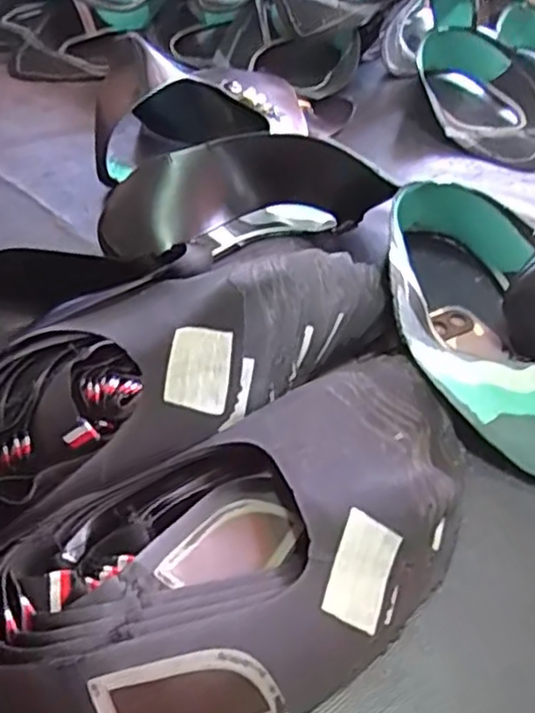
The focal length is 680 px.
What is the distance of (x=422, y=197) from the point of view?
556mm

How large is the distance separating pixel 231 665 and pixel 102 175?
0.432 m

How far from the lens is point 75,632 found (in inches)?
10.19

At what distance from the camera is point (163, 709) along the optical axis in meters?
0.274

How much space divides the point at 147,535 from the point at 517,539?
0.211 metres

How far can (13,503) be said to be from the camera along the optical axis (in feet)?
0.994

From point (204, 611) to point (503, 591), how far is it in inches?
6.54

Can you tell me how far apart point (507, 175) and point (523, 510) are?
0.413 m

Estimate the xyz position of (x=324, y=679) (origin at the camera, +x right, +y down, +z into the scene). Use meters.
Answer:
(0.026, 0.145, 0.312)

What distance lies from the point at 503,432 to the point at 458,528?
0.249 feet

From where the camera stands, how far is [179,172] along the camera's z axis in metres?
0.489

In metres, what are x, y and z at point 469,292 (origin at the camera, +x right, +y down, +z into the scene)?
(0.161, -0.051, 0.543)

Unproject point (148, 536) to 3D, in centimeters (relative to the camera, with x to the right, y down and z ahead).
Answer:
(-5.2, 7.9, 30.2)

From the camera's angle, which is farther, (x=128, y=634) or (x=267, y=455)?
(x=267, y=455)

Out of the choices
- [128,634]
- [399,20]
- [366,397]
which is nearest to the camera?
[128,634]

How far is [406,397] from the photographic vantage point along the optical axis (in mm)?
418

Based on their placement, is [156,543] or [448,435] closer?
[156,543]

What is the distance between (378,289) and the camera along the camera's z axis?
45.1 centimetres

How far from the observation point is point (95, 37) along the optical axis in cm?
88.5

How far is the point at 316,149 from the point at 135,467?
0.281 metres

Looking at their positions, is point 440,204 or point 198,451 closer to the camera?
point 198,451

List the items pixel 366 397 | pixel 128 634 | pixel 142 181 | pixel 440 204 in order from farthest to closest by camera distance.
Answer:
1. pixel 440 204
2. pixel 142 181
3. pixel 366 397
4. pixel 128 634

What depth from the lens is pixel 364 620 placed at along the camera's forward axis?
12.95 inches
